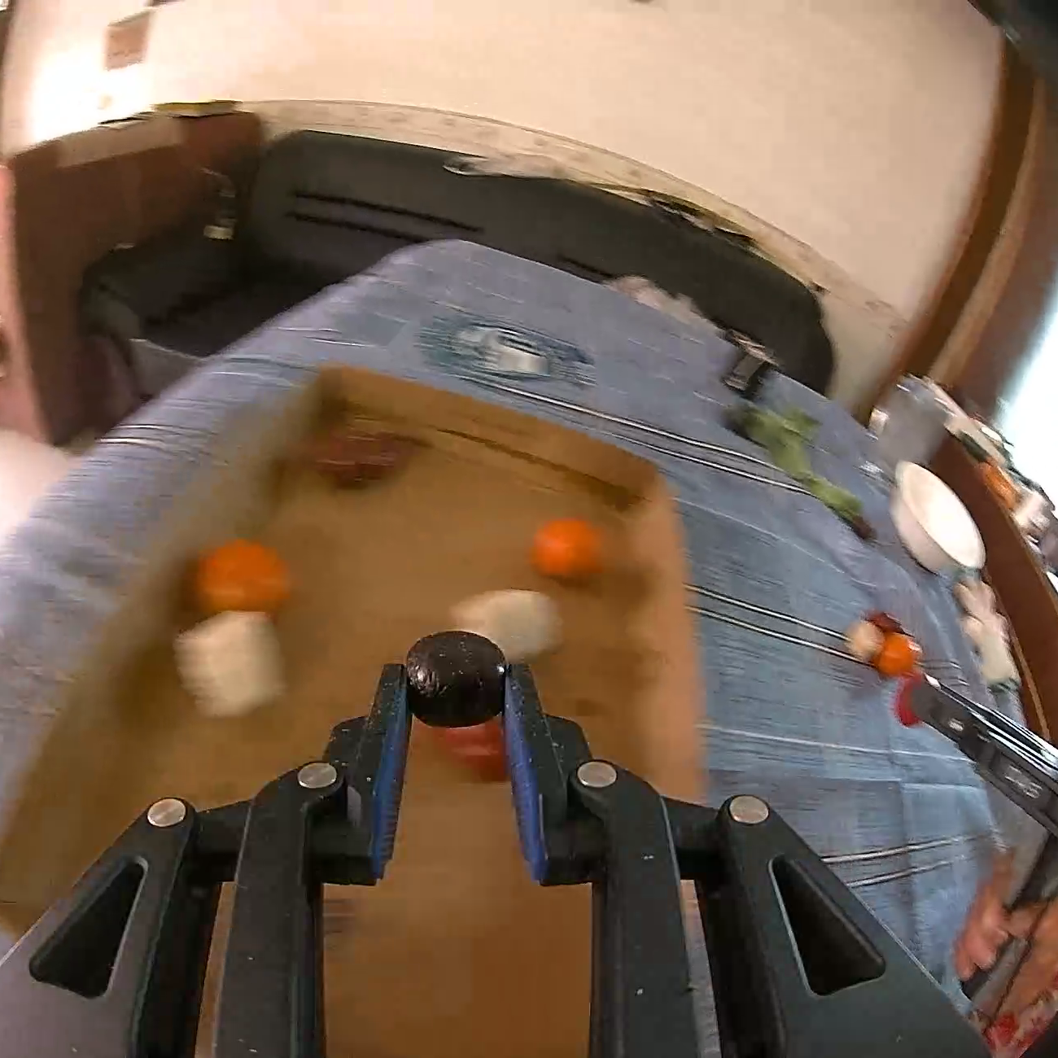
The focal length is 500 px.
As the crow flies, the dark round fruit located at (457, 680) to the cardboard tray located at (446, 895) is 0.087m.
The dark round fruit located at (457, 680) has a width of 0.023m.
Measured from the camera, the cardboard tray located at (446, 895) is 0.136m away.
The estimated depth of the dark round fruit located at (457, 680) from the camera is 0.112m.
